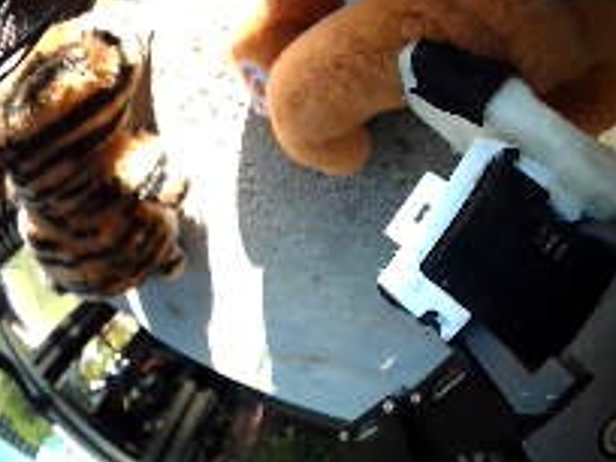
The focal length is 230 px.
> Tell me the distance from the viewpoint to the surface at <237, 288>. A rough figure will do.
15 centimeters
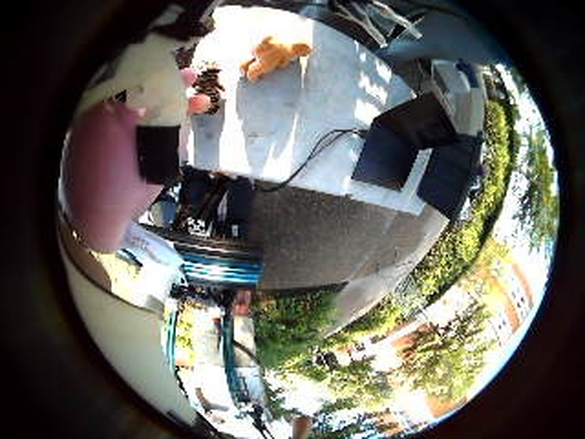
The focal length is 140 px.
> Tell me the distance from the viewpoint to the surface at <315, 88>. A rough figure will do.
34 centimeters
